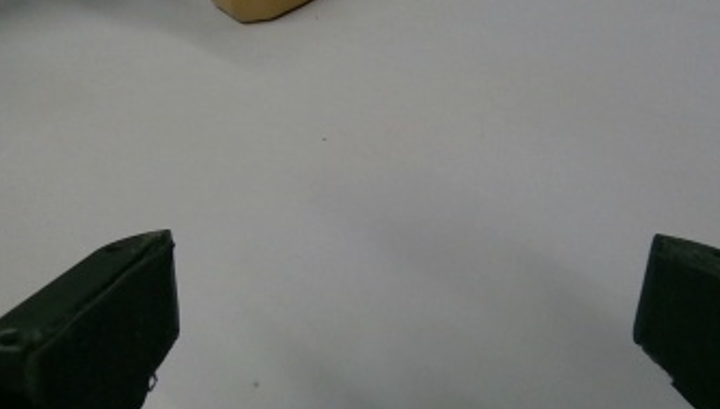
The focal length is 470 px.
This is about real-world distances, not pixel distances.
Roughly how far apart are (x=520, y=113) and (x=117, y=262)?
0.176 m

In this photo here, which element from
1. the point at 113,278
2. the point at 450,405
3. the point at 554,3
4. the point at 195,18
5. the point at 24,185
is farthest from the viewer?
the point at 195,18

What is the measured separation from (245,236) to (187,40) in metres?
0.169

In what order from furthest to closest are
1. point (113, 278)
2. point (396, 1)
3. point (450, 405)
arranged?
point (396, 1)
point (450, 405)
point (113, 278)

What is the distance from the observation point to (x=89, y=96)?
0.886ft

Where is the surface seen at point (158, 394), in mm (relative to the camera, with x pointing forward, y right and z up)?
(151, -65, -62)

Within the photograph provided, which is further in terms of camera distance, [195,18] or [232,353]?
[195,18]

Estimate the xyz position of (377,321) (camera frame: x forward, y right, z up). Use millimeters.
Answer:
(155, 6, -39)

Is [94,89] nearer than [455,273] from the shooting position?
No

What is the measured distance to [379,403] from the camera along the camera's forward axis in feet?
0.453

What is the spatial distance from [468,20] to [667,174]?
5.28 inches

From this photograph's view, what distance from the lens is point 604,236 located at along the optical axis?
0.527ft

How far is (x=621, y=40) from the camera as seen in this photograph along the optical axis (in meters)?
0.225

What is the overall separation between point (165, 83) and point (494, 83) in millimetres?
178

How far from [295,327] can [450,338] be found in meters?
0.052

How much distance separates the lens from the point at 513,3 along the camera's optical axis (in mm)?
260

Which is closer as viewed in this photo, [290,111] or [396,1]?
[290,111]

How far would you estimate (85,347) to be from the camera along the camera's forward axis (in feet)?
0.208

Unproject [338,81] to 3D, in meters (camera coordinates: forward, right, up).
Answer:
(0.240, -0.011, 0.063)

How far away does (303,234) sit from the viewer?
0.182 m

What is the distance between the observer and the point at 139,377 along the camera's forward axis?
77mm

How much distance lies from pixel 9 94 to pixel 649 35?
0.359 metres

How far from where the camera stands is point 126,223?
7.91 inches
